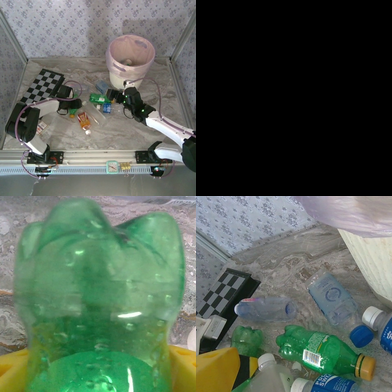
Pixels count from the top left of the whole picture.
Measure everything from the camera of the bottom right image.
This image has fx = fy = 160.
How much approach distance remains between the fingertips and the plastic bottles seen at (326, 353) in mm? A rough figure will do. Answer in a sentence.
Along the tool axis, the plastic bottles seen at (326, 353) sits beyond the tool tip by 96 mm.
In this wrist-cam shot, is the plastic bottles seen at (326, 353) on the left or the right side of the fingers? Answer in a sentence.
The lateral correction needed for the plastic bottles seen at (326, 353) is to the right.
